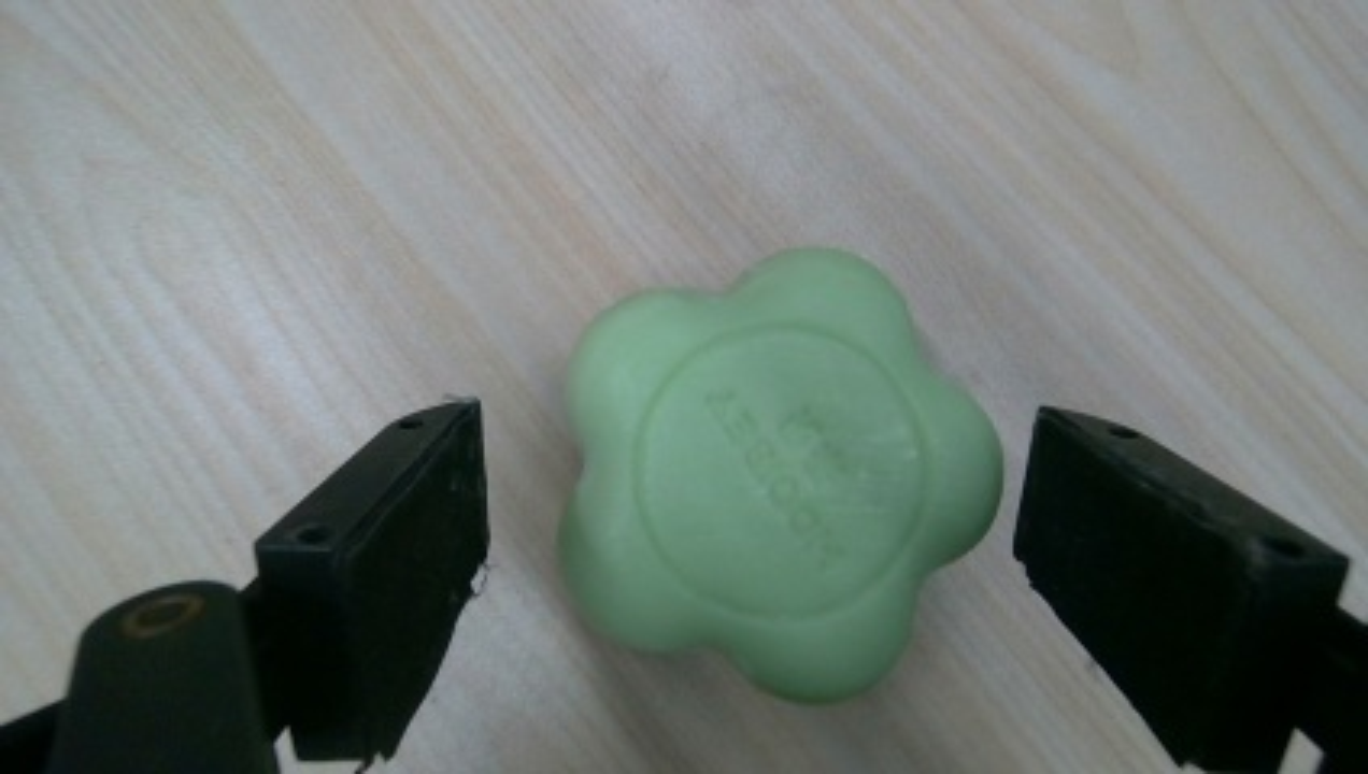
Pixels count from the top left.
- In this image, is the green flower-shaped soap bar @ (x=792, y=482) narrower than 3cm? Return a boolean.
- false
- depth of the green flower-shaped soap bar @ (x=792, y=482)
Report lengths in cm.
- 9.3cm
